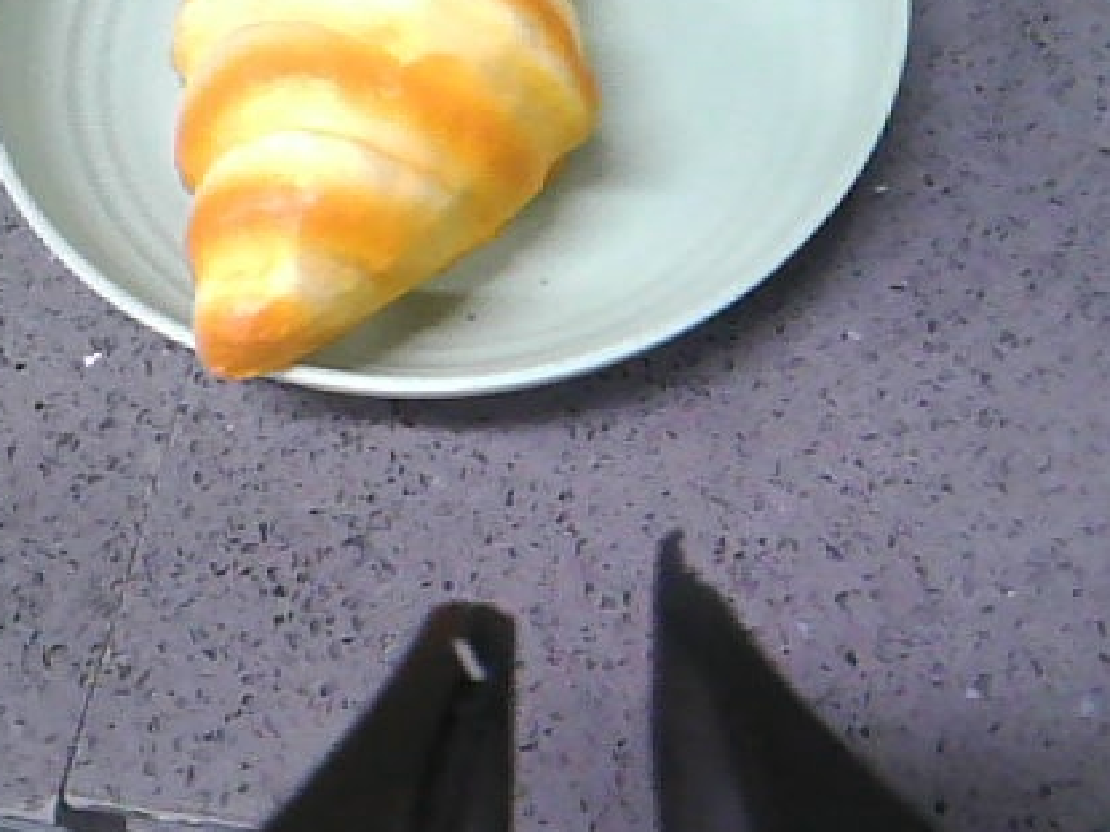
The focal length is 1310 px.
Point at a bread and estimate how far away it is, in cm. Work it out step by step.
Location: (383, 65)
Edges: (180, 120), (581, 41)
Size in the image = √((581 - 180)² + (120 - 41)²) = 409 px
True size ≈ 7.6 cm
Distance from the camera = focal length · true size / size in the image = 1310 · 7.6 / 409 = 24.3 cm
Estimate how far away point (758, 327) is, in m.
0.275
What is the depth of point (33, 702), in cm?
24.4
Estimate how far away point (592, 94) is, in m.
0.257
